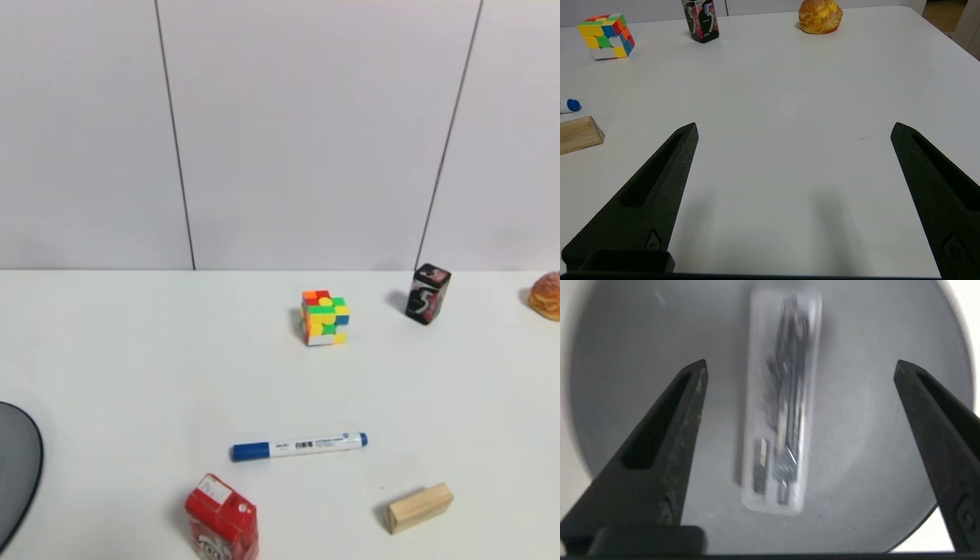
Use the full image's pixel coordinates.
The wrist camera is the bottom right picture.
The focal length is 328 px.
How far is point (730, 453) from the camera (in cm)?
20.5
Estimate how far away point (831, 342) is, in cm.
18.3
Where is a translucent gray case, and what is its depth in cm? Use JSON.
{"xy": [780, 397], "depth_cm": 19.1}
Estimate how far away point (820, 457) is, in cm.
19.7
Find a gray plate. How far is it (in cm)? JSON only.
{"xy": [653, 321], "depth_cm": 19.1}
